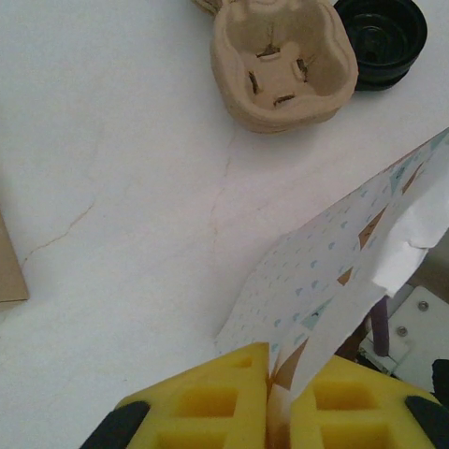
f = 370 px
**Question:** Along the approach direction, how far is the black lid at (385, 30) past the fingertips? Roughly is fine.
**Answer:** It's 33cm.

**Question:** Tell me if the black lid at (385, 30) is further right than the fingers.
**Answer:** yes

